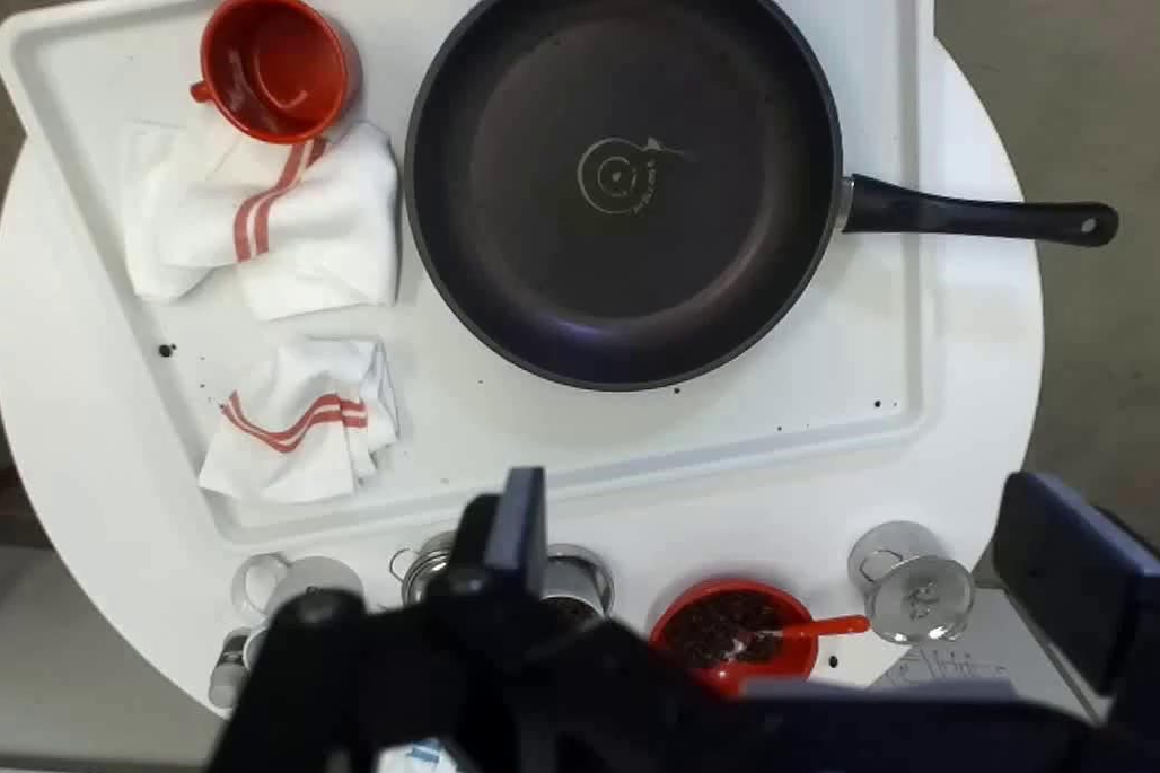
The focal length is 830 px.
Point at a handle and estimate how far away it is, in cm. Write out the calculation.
Position in the image: (889, 207)
Edge pixels: (849, 203), (1118, 219)
Size in the image = √((1118 - 849)² + (219 - 203)²) = 269 px
Real size ≈ 18.6 cm
Depth = focal length · real size / size in the image = 830 · 18.6 / 269 = 57.4 cm
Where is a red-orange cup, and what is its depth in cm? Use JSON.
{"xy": [278, 82], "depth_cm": 59.2}
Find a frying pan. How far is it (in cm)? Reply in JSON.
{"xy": [634, 195], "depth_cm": 64.4}
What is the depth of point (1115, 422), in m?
1.667
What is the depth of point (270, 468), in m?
0.705
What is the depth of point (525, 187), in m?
0.638
